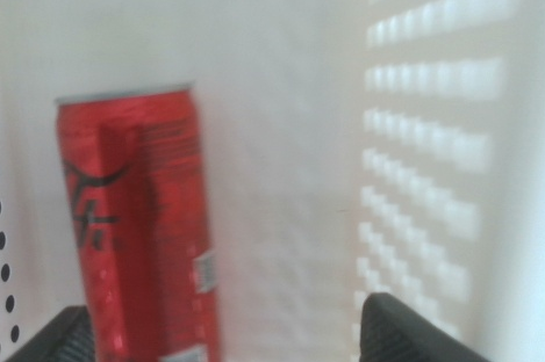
Please say distance from gripper finger tip until the can located at (171, 272). -> 7.5 centimeters
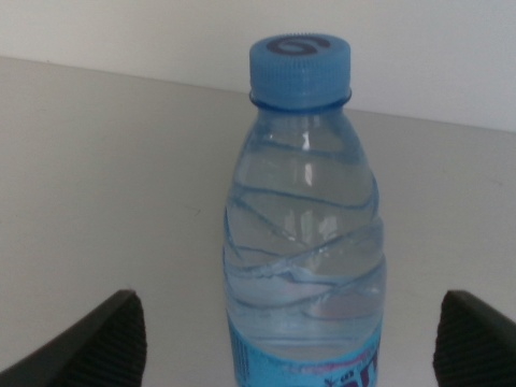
Please say distance from gripper finger tip until the bottle located at (280, 342). -> 5.9 centimeters
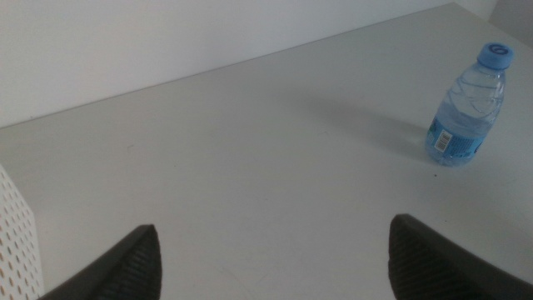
Please say distance from gripper finger tip until the blue cap located at (495, 57). -> 39.0 centimeters
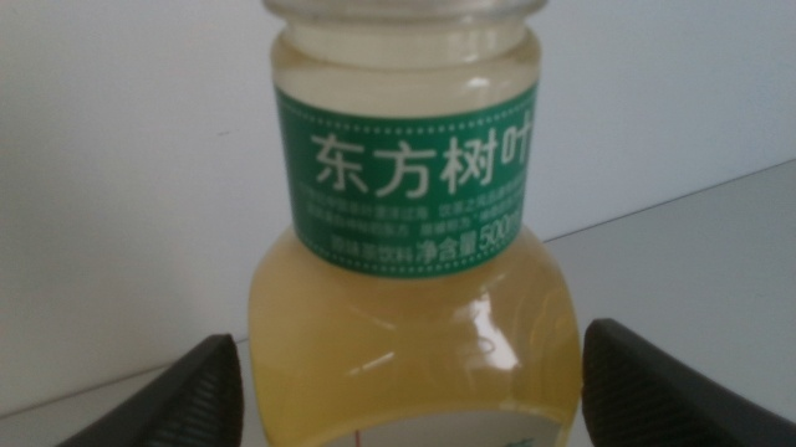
Please say distance from gripper finger tip until the bottle located at (413, 328). -> 16.8 centimeters
